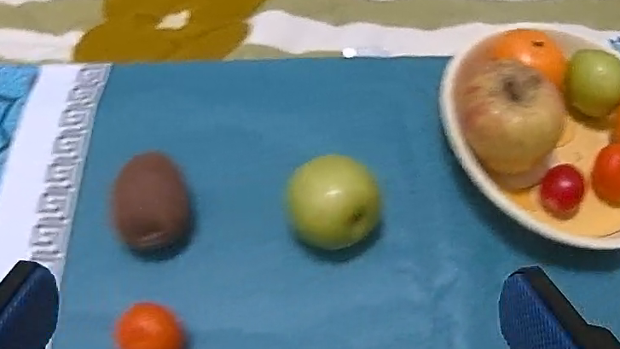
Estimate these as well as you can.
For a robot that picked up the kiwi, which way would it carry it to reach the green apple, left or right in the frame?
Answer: right
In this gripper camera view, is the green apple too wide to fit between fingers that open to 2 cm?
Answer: yes
